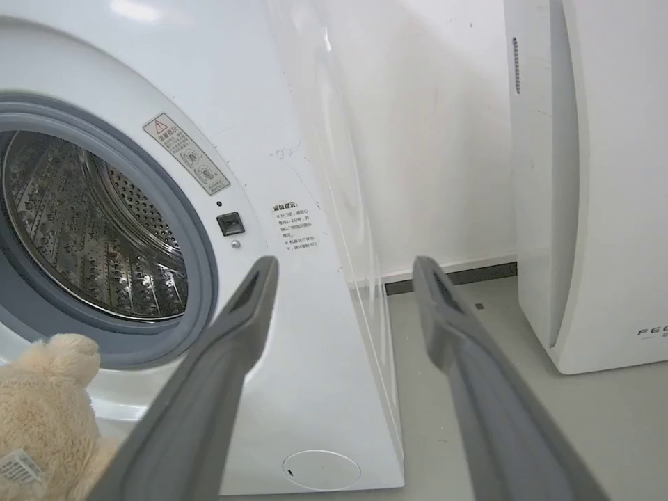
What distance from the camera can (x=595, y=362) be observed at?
0.58m

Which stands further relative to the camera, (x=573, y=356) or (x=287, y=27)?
(x=573, y=356)

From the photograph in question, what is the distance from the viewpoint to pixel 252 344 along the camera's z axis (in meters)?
0.08

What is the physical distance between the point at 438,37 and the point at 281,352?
668mm

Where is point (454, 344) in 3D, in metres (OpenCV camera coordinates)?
(0.029, 0.023, 0.082)

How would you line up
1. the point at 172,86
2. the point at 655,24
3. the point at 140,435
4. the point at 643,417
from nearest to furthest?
1. the point at 140,435
2. the point at 172,86
3. the point at 655,24
4. the point at 643,417

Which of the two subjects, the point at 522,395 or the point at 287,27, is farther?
the point at 287,27

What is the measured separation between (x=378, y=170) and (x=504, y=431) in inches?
30.66

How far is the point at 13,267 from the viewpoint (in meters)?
0.46

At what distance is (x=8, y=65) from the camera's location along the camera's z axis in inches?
11.20

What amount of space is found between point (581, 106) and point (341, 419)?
48.4 cm

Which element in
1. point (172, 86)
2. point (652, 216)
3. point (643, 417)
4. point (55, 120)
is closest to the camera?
point (172, 86)

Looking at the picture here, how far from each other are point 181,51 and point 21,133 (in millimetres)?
320

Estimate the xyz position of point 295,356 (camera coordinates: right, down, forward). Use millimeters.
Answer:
(-43, 120, 388)

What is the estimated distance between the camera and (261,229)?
13.25 inches

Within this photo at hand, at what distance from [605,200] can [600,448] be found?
37.6 centimetres

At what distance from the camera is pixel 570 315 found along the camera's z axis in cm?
53.6

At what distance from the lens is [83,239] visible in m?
0.62

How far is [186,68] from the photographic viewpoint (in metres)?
0.26

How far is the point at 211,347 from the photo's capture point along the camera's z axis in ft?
0.25

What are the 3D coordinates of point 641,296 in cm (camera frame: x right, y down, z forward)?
(46.4, 6.9, 49.4)

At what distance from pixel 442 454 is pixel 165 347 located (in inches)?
18.22

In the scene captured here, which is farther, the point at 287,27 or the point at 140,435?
the point at 287,27
